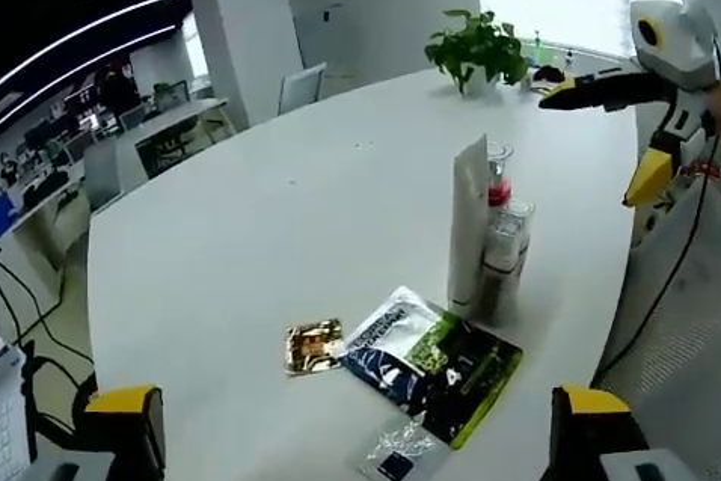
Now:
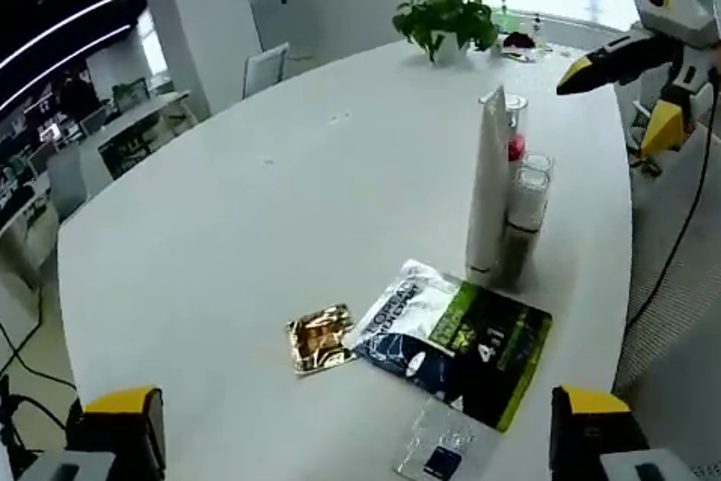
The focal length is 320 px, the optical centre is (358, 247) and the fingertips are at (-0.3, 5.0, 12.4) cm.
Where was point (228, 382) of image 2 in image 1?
[228, 375]
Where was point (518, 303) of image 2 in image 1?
[492, 336]
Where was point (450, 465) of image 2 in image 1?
[402, 469]
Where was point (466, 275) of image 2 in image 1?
[448, 306]
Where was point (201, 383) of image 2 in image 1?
[202, 376]
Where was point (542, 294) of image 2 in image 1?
[518, 330]
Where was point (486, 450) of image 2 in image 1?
[437, 461]
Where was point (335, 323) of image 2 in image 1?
[327, 335]
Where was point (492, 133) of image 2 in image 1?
[466, 184]
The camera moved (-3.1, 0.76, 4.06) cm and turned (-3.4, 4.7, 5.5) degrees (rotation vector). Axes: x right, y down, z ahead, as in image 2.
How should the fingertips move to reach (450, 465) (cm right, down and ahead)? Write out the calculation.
Match in image 1: (402, 469)
Lens distortion: too large to triangulate
Estimated depth: about 18.3 cm
Right of the camera: about 6.6 cm
Down from the camera: about 15.6 cm
Offset = (right, down, depth) - fingertips = (6.6, 15.6, 18.3) - (-0.3, 5.0, 12.4) = (6.9, 10.6, 5.9) cm
Between the fingers? no
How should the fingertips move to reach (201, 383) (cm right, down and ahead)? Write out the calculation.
Match in image 1: (202, 376)
Lens distortion: too large to triangulate
Estimated depth: about 26.2 cm
Right of the camera: about -15.2 cm
Down from the camera: about 13.2 cm
Offset = (right, down, depth) - fingertips = (-15.2, 13.2, 26.2) - (-0.3, 5.0, 12.4) = (-14.9, 8.2, 13.8) cm
Between the fingers? no
